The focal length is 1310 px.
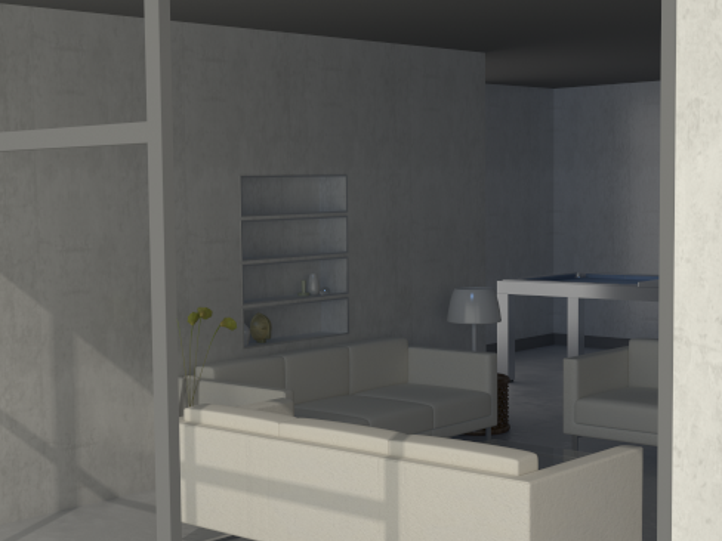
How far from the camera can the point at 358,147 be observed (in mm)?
8191

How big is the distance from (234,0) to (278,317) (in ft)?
7.65

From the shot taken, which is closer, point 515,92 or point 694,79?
point 694,79

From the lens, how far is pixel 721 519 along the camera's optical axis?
2182mm

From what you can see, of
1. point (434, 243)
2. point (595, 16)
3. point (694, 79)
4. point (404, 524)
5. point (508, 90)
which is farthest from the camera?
point (508, 90)

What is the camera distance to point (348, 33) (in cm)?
778

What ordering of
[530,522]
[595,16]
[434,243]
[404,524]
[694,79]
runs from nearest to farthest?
1. [694,79]
2. [530,522]
3. [404,524]
4. [595,16]
5. [434,243]

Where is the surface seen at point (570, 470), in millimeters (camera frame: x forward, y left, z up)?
(4738, -737, -712)

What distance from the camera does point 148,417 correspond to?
6911mm

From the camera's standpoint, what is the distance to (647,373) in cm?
800

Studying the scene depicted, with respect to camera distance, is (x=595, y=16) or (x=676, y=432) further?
(x=595, y=16)

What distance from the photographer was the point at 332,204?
26.8ft

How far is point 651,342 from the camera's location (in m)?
7.97

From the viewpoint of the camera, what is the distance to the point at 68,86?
643 cm

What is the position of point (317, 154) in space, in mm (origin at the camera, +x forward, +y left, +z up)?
(7891, 264, 695)

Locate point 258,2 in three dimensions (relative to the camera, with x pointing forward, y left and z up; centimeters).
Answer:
(635, 50, 130)

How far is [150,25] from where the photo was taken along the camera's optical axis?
299 centimetres

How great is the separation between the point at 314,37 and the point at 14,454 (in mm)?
3117

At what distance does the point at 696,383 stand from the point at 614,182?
10669mm

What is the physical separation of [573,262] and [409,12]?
21.2 ft

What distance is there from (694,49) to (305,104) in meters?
5.73

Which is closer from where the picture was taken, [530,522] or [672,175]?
[672,175]

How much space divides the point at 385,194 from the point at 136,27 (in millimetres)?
2245
